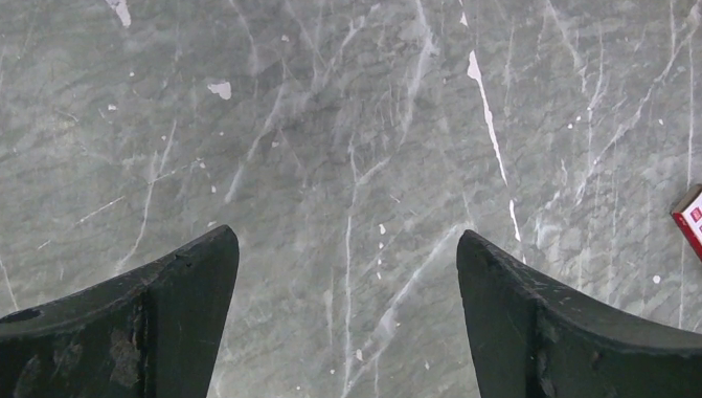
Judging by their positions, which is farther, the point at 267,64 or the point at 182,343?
the point at 267,64

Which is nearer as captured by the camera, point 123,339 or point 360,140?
point 123,339

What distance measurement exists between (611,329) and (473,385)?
0.898ft

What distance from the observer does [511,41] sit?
0.334 meters

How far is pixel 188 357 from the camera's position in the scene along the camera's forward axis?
0.364 ft

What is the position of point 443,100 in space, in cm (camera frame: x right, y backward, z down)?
(6.6, -31.8, -7.1)

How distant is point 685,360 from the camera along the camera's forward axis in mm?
44

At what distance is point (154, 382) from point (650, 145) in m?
0.404

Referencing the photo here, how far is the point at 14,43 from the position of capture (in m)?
0.254

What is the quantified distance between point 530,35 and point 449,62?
2.97 inches

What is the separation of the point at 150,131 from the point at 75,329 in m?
0.224

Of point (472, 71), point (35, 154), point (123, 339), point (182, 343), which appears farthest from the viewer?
point (472, 71)

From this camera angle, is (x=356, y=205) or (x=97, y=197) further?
(x=356, y=205)

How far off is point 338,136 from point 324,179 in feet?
0.098

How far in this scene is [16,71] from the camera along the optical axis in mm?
253

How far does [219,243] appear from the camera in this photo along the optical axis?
13.1 centimetres

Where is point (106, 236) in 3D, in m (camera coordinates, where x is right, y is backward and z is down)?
(-0.140, -0.263, 0.021)

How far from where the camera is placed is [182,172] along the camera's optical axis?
0.274m

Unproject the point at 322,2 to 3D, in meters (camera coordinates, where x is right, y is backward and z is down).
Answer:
(-0.019, -0.299, -0.132)

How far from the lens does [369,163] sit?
303mm

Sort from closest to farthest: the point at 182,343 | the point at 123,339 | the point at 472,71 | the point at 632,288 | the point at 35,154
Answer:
the point at 123,339 → the point at 182,343 → the point at 35,154 → the point at 472,71 → the point at 632,288

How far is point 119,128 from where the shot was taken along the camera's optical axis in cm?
26.6
